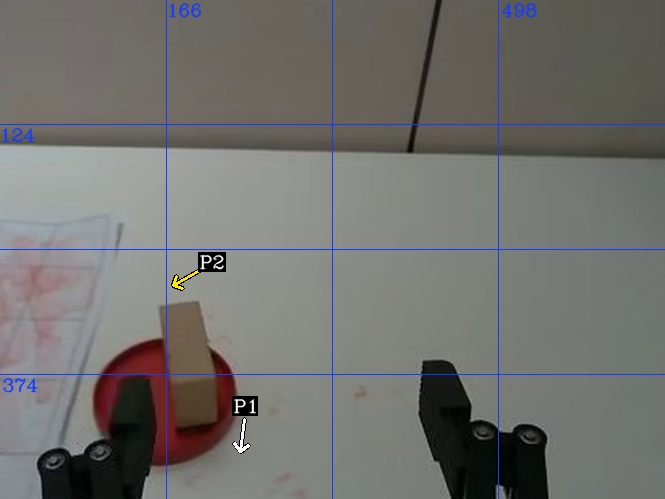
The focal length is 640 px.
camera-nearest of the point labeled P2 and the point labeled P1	The point labeled P1
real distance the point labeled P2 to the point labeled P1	10.6 centimetres
